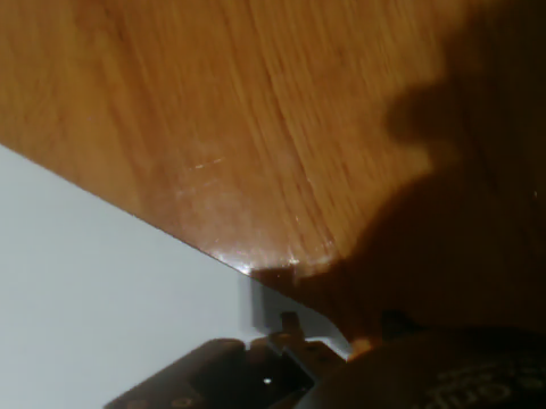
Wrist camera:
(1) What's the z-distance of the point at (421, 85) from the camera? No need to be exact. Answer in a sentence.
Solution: The depth is 24 cm.
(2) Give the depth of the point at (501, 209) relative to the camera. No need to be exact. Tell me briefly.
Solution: 23 cm or so.
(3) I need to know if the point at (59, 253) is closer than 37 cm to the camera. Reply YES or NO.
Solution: YES
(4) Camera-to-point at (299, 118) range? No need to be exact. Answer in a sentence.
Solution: The point at (299, 118) sits about 24 cm away.
